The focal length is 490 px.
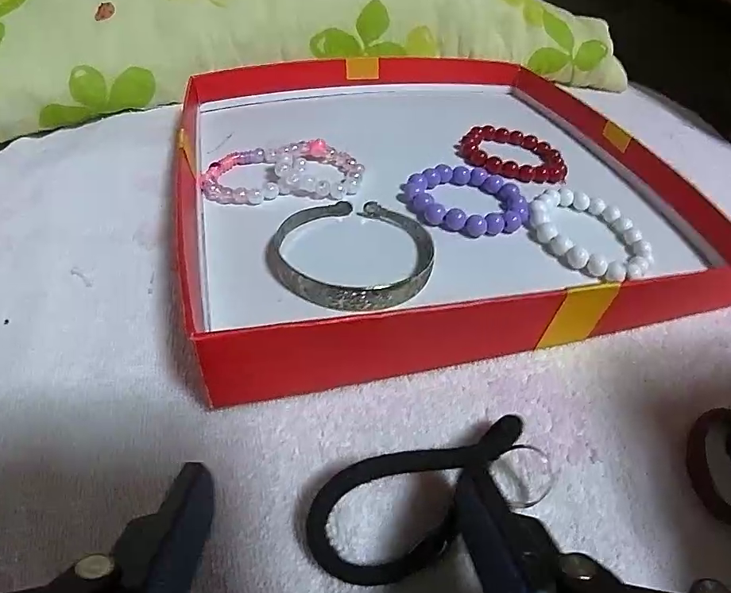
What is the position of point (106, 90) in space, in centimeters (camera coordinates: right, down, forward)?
(-19.9, -16.8, 32.1)

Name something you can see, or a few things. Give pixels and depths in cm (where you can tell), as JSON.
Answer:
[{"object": "black hair tie", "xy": [378, 517]}, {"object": "red box", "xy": [477, 332], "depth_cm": 14.8}, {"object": "dark red bead bracelet", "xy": [513, 152]}, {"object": "white bead bracelet", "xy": [590, 236]}, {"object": "small clear ring", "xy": [529, 477]}, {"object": "purple bead bracelet", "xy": [465, 197]}]

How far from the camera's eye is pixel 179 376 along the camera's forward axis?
0.152 m

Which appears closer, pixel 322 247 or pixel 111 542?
pixel 111 542

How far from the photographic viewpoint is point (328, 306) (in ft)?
0.556

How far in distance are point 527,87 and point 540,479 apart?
0.337m

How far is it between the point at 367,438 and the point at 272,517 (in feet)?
0.119

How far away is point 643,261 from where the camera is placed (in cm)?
19.9

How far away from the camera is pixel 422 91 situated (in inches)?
13.88

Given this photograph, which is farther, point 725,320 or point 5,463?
point 725,320

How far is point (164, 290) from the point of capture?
18.3cm

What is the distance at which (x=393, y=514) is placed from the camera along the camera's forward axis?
121 mm

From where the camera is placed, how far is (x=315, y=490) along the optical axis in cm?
12.5

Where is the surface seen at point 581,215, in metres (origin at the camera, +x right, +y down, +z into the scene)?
(0.112, -0.044, 0.235)

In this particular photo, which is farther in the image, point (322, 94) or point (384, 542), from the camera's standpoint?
point (322, 94)

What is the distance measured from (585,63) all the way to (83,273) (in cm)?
50.0

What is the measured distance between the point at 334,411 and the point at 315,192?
0.120 meters

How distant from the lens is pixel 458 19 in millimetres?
393
